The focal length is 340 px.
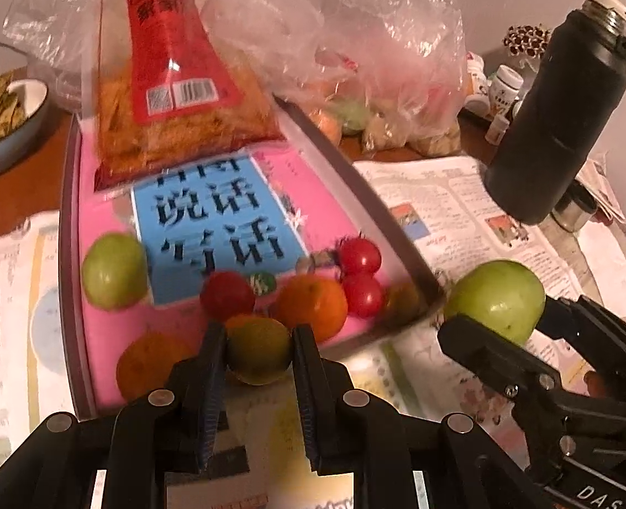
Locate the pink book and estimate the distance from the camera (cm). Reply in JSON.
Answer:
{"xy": [104, 337], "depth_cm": 17.2}

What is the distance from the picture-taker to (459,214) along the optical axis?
33.6 cm

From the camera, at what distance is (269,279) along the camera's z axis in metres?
0.227

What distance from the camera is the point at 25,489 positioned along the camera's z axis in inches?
1.44

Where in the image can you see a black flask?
[557, 110]

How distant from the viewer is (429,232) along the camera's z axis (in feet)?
0.981

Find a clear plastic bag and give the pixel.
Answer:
(358,49)

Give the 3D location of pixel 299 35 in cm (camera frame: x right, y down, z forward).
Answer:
(-0.5, -19.7, 26.2)

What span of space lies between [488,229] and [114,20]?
430 millimetres

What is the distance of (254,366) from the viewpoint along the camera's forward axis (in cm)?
10.9

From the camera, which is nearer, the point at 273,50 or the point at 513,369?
the point at 513,369

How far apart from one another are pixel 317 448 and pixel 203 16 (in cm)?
31.6

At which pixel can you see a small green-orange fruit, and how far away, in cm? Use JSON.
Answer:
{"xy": [259, 349], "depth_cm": 10.9}

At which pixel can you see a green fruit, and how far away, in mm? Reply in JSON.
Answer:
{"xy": [114, 270], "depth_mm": 166}

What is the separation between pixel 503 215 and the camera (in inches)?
14.12

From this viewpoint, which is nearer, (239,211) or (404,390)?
(404,390)

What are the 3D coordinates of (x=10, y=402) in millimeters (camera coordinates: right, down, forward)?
(-181, 96, 132)

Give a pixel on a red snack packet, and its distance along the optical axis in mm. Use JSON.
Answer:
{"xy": [176, 88], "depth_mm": 234}

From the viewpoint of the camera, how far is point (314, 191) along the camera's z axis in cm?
29.1

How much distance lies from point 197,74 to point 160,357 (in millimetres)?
224

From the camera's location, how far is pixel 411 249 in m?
0.234

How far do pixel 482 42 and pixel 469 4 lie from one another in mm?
106

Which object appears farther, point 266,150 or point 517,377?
point 266,150
